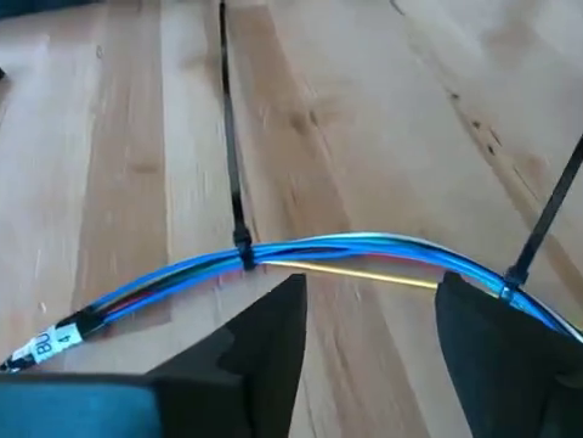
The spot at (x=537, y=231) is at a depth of 0.180 m.
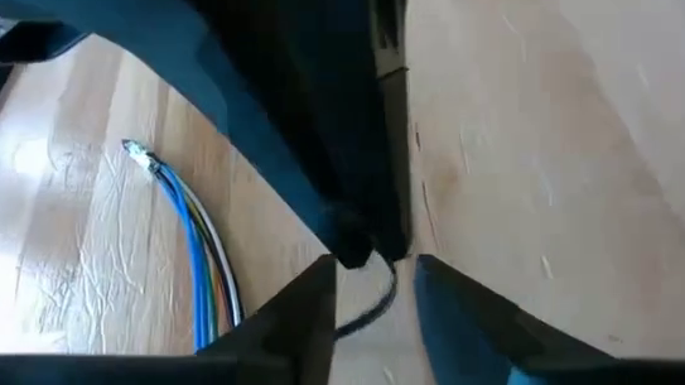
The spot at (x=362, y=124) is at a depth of 0.072 m.
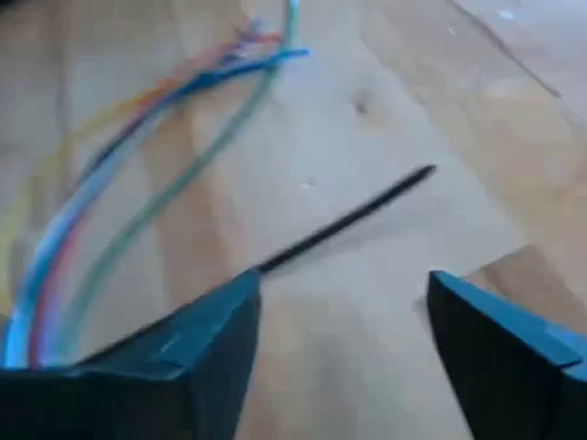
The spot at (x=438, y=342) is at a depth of 0.096 m.
